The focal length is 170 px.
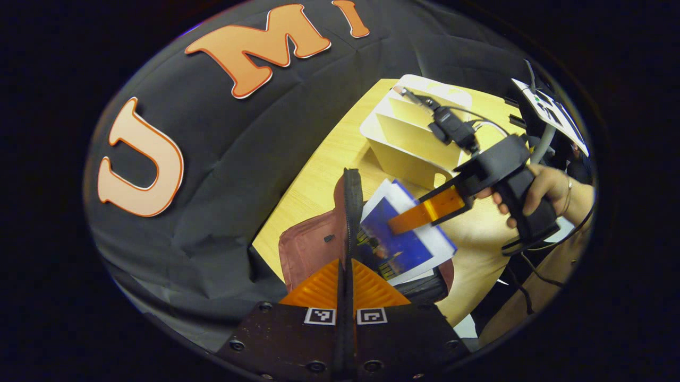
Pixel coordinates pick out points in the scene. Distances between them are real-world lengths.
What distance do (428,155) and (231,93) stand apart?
53.4 centimetres

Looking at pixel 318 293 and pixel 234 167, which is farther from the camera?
pixel 234 167

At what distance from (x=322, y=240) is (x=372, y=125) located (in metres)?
0.343

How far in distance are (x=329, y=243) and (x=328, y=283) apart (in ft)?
0.952

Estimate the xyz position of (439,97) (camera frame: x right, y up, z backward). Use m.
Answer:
(0.288, 0.316, -0.353)

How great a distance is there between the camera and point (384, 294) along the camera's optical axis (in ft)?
0.277

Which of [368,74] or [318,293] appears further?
[368,74]

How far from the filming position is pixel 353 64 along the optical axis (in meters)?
0.501

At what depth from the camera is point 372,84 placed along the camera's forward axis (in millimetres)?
709

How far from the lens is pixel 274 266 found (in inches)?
20.58

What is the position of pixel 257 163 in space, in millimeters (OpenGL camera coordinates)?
(-238, 101, -450)

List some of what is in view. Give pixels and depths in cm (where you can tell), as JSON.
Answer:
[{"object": "schoolbag", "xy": [313, 246], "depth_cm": 38.7}, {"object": "blue book", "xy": [407, 241]}]

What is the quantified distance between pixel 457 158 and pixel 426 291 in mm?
372

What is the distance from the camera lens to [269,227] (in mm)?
604

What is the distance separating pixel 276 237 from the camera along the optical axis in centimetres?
57.1

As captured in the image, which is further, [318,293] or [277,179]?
[277,179]

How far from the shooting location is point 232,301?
0.385 metres

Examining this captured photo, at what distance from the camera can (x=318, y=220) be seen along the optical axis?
40.8 cm
